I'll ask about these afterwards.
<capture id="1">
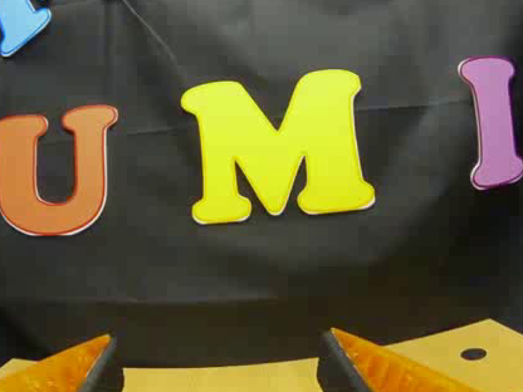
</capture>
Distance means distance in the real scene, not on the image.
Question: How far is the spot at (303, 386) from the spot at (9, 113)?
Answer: 93.1 cm.

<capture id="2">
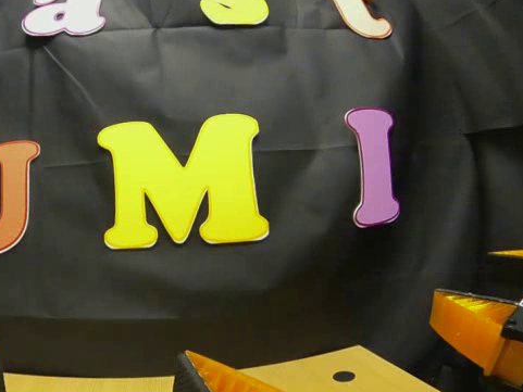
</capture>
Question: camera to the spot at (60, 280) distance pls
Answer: 65.8 cm.

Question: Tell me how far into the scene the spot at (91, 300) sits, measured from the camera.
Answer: 68.1 cm.

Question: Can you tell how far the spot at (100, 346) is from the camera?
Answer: 67.9 cm.

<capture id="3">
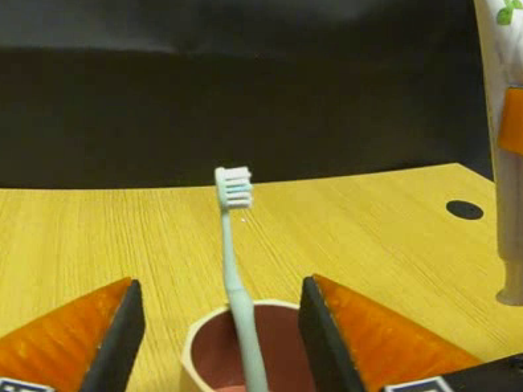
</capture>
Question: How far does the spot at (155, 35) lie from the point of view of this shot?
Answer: 41.5 cm.

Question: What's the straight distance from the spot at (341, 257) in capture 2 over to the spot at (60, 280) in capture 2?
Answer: 69.7 cm.

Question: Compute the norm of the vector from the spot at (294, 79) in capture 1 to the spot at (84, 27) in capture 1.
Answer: 50.2 cm.

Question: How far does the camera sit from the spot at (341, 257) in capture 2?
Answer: 89.0 cm.

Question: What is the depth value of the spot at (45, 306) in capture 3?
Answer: 30.8 cm.

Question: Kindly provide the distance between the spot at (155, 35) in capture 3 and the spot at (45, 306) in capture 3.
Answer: 32.9 cm.

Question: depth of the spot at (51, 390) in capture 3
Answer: 7.9 cm.

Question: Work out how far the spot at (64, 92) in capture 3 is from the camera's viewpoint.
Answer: 41.8 cm.

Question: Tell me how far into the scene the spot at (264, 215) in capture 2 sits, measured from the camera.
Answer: 83.1 cm.

